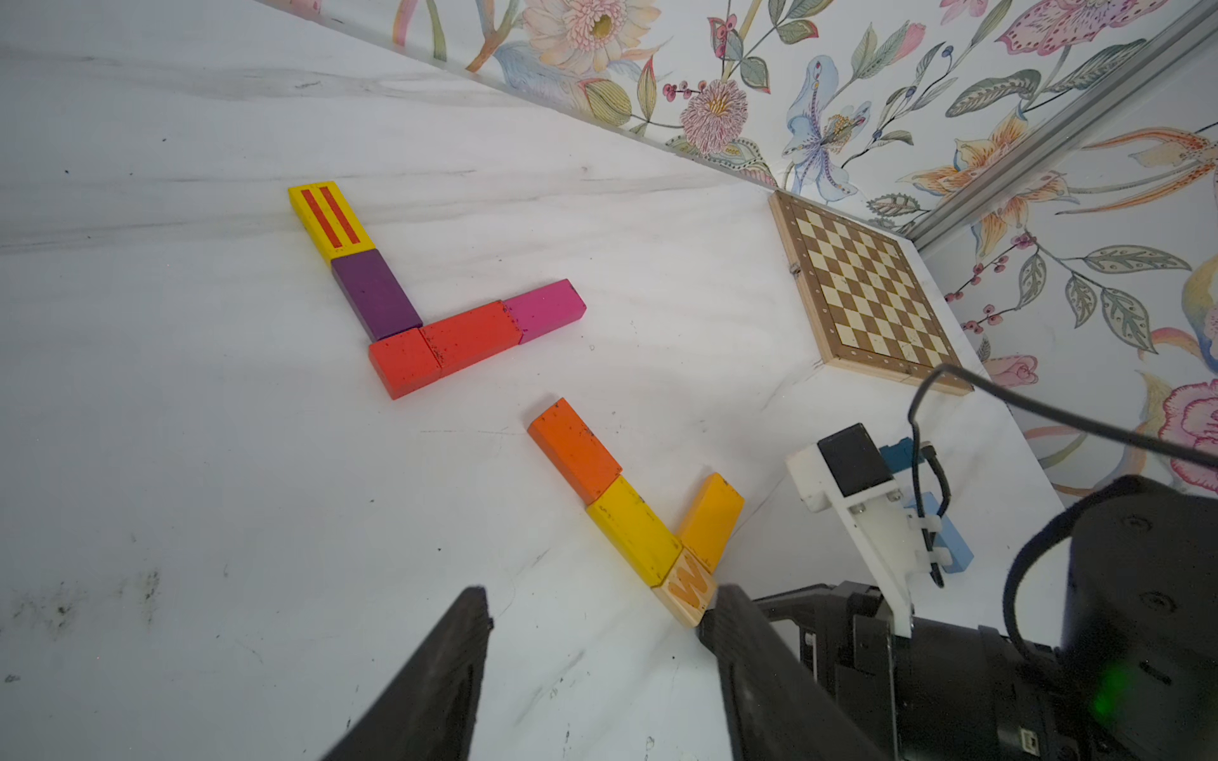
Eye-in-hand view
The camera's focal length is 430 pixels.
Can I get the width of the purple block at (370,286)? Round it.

roughly 3 cm

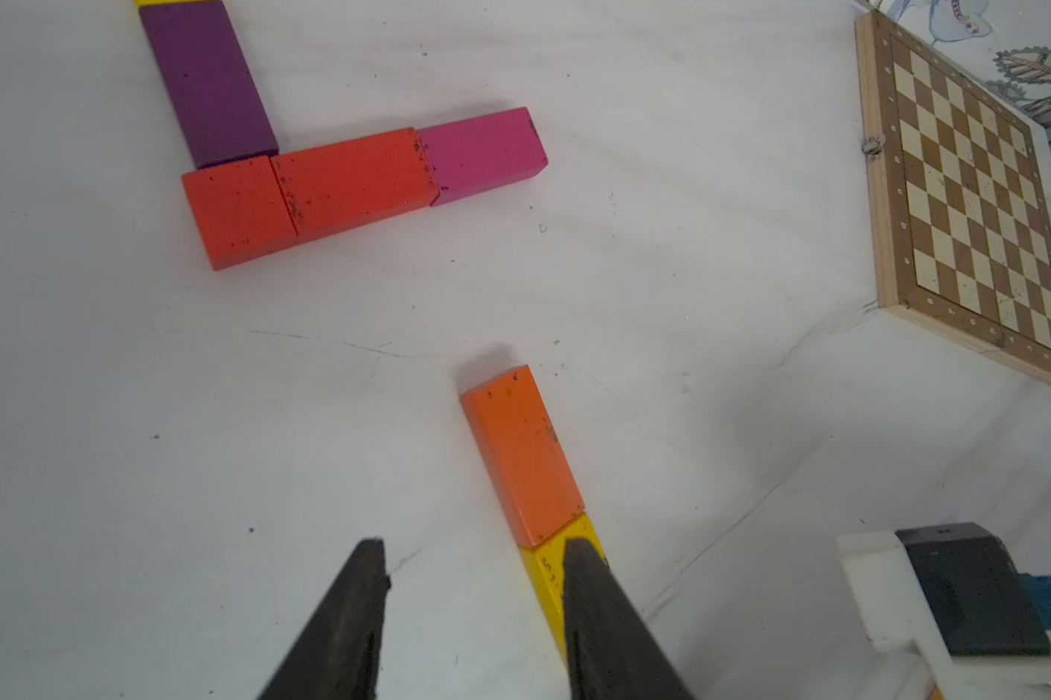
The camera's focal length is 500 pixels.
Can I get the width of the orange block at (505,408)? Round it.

roughly 3 cm

